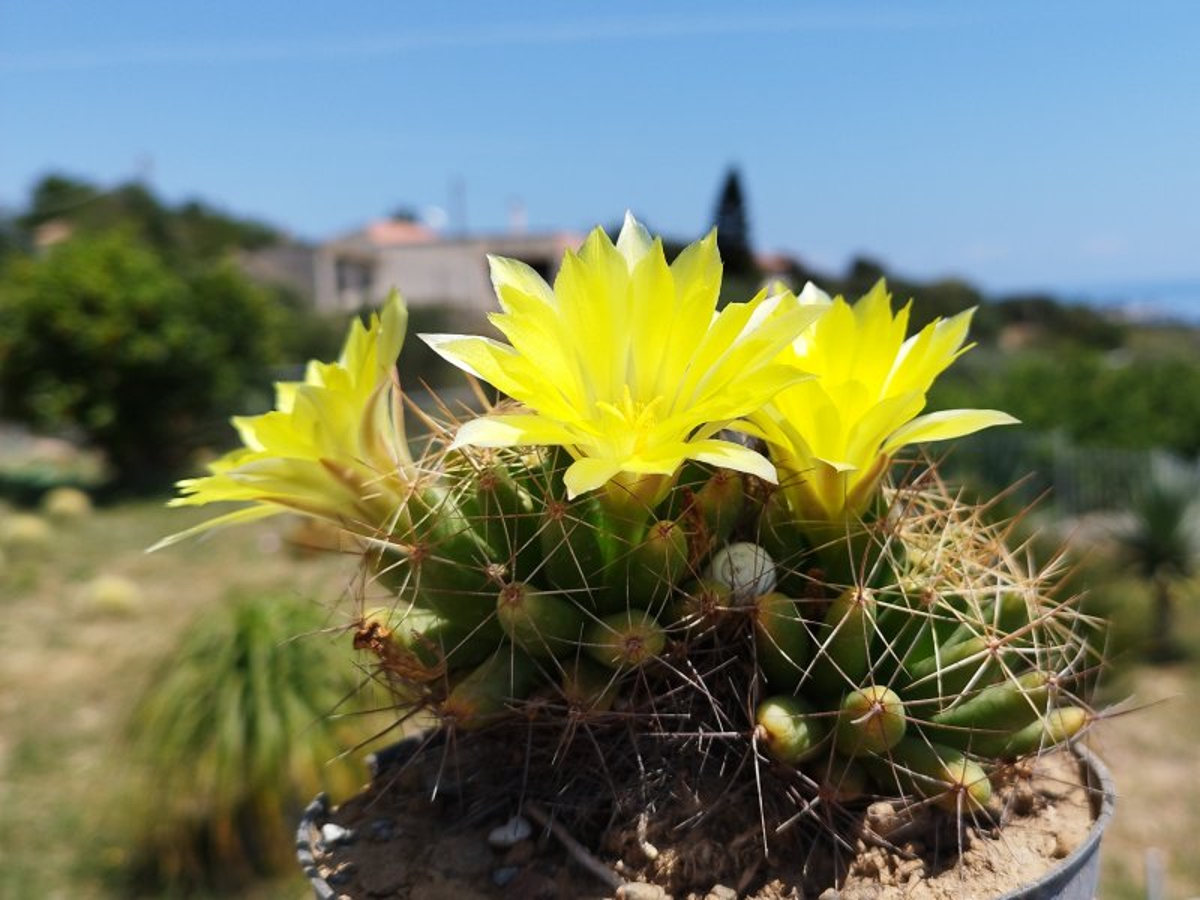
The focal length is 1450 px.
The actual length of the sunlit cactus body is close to fourteen centimetres.
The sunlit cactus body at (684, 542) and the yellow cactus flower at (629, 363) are three centimetres apart.
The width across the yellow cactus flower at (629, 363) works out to six centimetres.
